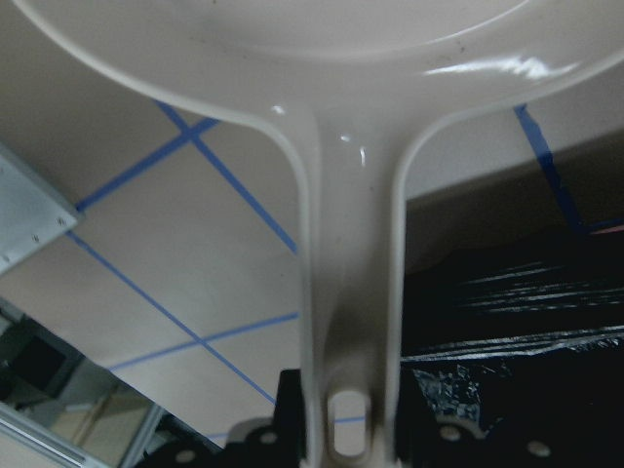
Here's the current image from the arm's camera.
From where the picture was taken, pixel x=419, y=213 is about 391 mm away.
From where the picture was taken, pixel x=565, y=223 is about 365 mm away.
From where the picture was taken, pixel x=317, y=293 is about 139 mm away.
